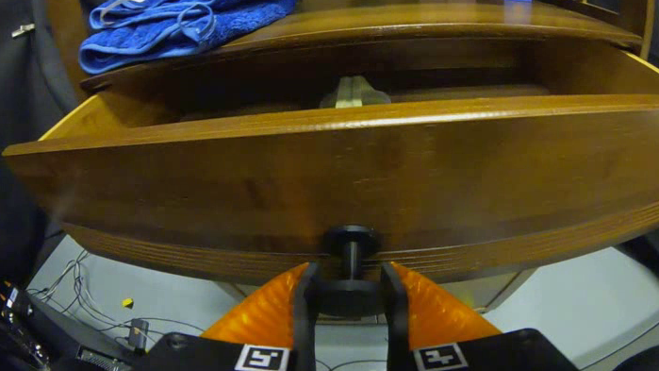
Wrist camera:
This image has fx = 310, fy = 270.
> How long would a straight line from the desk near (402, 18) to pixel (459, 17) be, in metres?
0.044 metres
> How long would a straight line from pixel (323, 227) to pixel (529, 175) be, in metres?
0.099 metres
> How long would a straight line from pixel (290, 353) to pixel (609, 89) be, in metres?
0.285 metres
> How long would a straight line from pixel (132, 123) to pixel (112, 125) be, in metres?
0.032 metres
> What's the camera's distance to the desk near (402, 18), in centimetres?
18.6 centimetres
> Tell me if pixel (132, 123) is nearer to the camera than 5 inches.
No
